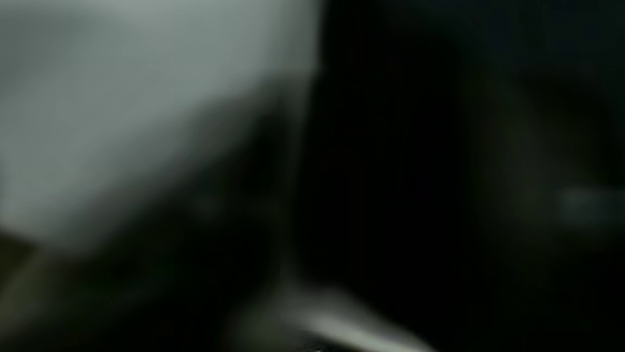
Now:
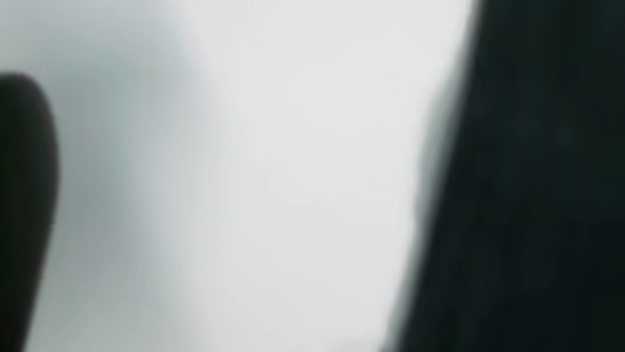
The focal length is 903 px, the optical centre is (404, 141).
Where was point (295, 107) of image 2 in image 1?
out of view
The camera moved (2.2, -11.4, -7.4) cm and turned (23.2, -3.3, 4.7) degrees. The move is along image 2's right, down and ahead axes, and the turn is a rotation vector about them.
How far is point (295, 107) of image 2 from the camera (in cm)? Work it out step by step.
Same point in image 1: out of view, so can't triangulate
Depth by eye ≈ 24.5 cm
